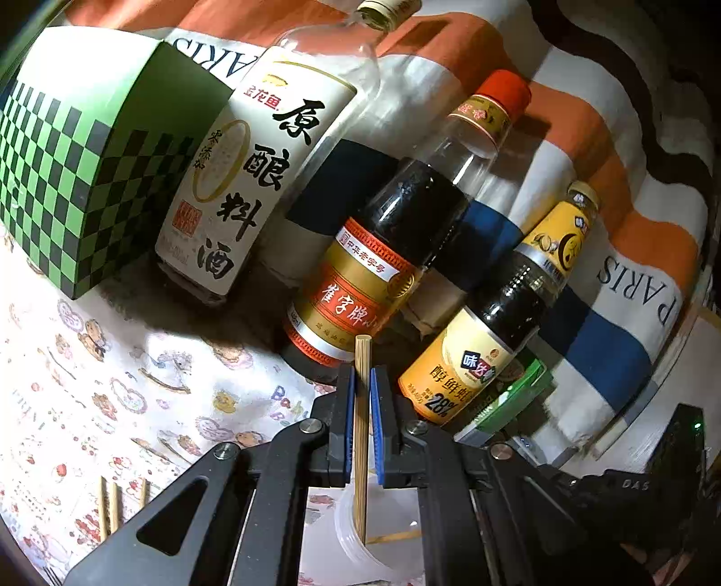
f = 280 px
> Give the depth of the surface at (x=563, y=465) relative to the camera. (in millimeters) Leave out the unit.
265
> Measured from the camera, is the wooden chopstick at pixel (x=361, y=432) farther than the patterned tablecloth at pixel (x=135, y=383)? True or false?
False
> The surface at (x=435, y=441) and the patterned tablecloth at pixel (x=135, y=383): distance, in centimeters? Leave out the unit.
19.0
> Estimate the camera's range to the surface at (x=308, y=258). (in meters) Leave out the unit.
0.187
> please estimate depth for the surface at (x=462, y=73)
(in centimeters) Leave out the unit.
13.2
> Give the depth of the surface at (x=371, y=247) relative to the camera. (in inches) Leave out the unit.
6.1
